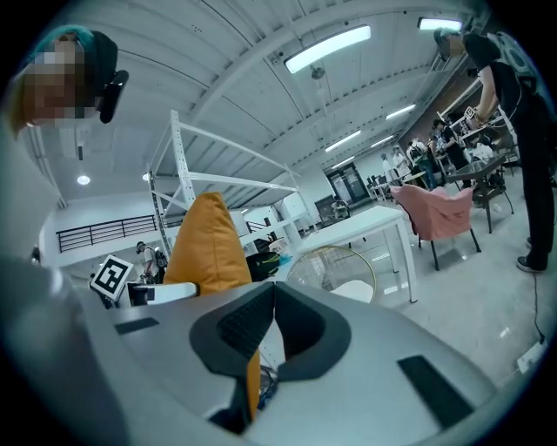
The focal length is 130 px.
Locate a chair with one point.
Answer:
(341, 272)

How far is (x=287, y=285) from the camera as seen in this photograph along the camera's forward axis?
9.6 centimetres

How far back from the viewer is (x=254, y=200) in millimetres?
1705

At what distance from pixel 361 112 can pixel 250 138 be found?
325.9 cm

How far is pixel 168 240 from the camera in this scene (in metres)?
0.844

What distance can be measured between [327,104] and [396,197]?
258.6cm

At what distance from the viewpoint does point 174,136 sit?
0.581 m

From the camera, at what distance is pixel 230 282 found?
6.67 inches

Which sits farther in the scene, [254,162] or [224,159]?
[254,162]

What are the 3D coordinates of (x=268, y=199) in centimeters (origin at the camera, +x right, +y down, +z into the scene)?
(-14.1, -31.0, 197.1)

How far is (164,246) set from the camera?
803mm

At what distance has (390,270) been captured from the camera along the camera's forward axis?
3.975ft

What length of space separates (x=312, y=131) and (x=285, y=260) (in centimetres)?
347.7

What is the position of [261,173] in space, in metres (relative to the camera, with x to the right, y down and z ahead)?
(-0.262, -0.738, 2.044)

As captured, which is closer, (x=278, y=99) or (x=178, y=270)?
(x=178, y=270)

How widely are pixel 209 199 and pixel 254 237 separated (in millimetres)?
630

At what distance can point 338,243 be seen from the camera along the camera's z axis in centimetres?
88.6

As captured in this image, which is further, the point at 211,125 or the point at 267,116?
the point at 267,116
